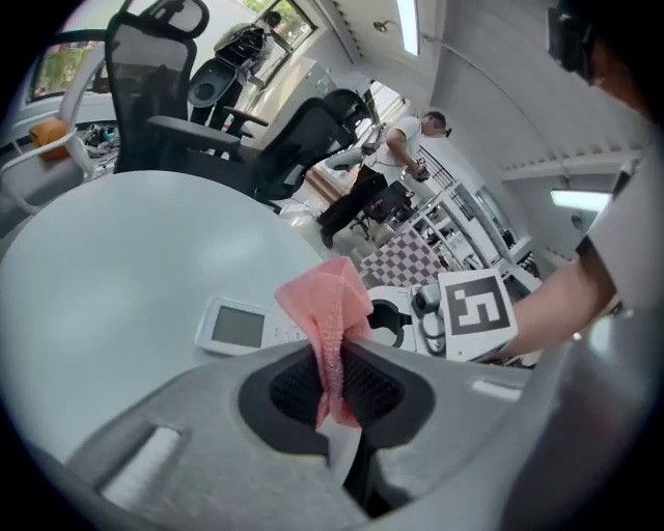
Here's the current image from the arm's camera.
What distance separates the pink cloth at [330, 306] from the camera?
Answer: ~3.7 inches
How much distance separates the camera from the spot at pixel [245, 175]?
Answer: ~28.2 inches
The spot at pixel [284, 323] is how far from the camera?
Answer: ~6.3 inches
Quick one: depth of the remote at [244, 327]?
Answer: ~5.2 inches
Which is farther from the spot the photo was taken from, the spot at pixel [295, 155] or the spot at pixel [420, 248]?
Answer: The spot at pixel [420, 248]
